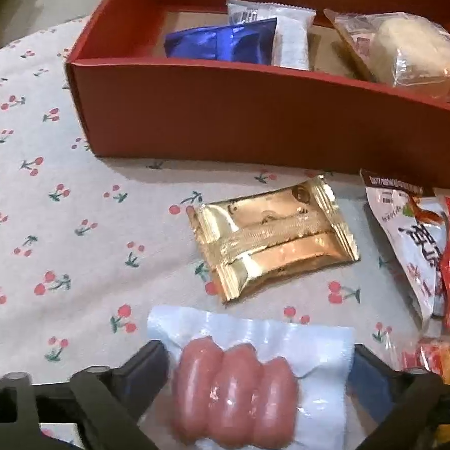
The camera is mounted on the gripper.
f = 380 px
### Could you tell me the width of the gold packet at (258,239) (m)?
Roughly 0.044 metres.

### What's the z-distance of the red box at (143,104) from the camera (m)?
Roughly 0.161 metres.

